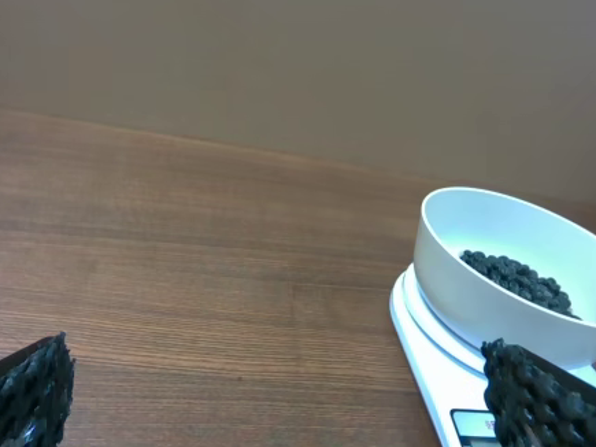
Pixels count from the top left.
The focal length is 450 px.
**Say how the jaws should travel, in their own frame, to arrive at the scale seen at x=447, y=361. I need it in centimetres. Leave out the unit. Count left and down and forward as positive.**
(-11.2, 16.4, 16.4)

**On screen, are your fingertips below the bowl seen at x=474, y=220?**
Yes

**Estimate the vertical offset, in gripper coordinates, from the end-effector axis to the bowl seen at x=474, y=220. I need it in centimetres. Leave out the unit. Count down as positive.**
11.3

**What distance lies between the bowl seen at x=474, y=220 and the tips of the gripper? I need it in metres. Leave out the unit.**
0.346

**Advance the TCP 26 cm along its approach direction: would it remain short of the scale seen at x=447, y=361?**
No

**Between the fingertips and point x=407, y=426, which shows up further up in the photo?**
The fingertips

